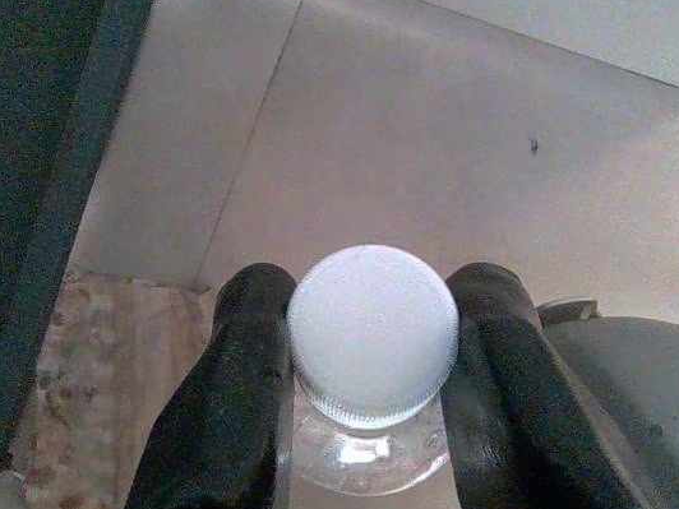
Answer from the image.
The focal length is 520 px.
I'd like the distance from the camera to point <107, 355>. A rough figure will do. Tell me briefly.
It's about 771 millimeters away.
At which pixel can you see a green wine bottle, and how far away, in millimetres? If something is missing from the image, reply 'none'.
none
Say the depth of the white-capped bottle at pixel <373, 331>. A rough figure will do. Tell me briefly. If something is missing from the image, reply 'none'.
About 82 millimeters.
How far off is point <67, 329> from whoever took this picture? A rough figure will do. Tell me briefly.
Approximately 784 millimeters.
